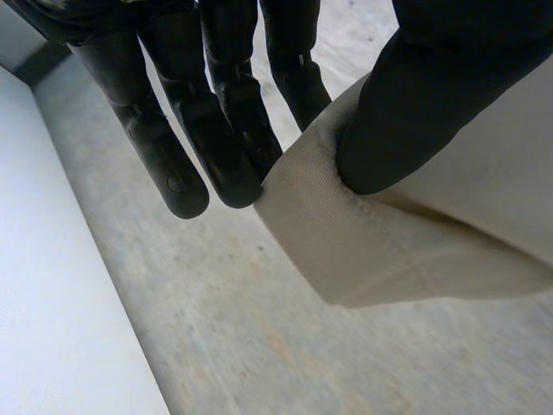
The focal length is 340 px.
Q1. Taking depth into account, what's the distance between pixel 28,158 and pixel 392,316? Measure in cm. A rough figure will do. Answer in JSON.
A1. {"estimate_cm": 86}

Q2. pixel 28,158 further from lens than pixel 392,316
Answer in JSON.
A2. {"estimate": true}

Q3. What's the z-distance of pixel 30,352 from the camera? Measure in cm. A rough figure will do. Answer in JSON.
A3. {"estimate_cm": 47}

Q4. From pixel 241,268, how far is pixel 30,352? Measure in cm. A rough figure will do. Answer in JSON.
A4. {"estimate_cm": 34}

